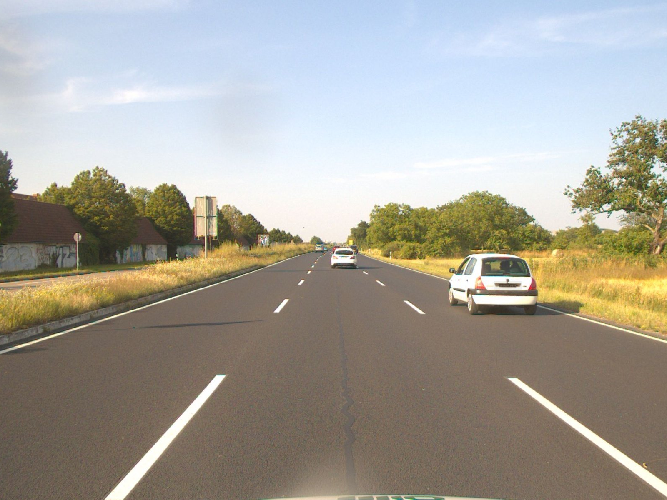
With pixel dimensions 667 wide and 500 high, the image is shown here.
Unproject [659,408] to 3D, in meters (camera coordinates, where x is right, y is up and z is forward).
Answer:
(3.23, -1.50, 6.58)

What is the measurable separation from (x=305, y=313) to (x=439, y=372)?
7.74 metres

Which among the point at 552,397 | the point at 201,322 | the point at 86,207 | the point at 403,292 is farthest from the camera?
the point at 86,207

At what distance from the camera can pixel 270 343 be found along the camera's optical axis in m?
10.9

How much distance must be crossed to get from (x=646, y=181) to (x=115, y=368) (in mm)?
36932

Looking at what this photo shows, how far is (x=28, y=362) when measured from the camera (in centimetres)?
928

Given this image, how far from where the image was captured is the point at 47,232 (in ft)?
218

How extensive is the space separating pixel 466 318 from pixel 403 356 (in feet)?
18.9

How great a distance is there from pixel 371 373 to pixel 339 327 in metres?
4.88

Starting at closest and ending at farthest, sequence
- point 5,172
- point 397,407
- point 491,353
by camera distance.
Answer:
point 397,407
point 491,353
point 5,172

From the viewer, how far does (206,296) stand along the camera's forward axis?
20.9 m

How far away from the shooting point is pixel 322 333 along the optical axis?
1230 cm

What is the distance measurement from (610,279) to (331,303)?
15054mm

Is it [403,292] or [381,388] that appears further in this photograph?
[403,292]

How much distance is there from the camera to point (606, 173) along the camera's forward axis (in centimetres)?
4025

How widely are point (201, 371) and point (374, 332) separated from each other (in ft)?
15.1

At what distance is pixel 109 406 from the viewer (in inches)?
263

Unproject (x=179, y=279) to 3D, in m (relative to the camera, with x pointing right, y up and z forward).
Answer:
(-5.50, -1.00, 24.23)

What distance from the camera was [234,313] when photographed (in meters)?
16.0

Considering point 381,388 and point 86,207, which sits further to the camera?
point 86,207

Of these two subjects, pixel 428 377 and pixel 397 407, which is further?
pixel 428 377

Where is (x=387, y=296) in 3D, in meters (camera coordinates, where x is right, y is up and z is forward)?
(1.75, -1.43, 21.60)

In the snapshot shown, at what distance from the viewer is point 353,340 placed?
37.1 feet
